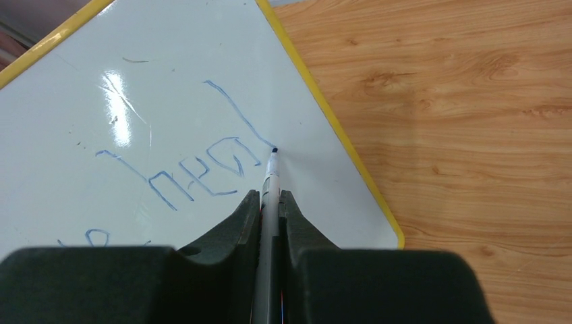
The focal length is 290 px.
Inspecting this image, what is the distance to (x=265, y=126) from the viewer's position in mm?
184

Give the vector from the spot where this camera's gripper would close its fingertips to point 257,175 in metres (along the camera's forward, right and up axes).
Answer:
(0.043, -0.011, 0.010)

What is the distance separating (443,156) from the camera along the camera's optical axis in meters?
0.290

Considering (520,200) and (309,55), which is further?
(309,55)

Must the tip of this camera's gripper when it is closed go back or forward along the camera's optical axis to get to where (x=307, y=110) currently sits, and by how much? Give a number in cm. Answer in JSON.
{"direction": "forward", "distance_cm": 3.2}

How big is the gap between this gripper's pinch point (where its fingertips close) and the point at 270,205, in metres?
0.025

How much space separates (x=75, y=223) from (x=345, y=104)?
0.945 feet

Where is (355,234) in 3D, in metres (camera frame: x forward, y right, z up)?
(0.226, 0.056, -0.058)

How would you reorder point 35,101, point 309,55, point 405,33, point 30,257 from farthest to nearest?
point 309,55
point 405,33
point 35,101
point 30,257

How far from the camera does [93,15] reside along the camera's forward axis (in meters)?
0.149

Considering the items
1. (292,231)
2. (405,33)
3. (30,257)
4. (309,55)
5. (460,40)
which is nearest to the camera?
(30,257)

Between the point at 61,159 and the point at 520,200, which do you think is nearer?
the point at 61,159

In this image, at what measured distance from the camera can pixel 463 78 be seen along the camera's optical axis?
1.009 feet

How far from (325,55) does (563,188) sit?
0.283 m

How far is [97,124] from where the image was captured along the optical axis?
16.9 centimetres

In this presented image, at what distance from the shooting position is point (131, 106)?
0.547ft

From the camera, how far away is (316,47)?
1.295 ft

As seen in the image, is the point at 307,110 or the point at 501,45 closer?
the point at 307,110

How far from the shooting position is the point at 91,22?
15.0 cm

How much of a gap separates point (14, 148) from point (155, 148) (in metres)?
0.080

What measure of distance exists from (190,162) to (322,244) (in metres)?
0.127

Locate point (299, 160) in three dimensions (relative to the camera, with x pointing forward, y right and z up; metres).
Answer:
(0.195, 0.010, 0.000)

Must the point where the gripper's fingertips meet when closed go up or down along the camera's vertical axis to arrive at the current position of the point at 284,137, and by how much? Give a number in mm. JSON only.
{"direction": "up", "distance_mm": 34}

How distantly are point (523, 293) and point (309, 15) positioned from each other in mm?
401

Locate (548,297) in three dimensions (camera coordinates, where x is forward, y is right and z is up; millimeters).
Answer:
(228, 210, -108)

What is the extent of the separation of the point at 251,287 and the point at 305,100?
0.399 ft

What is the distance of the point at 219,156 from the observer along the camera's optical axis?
0.185 metres
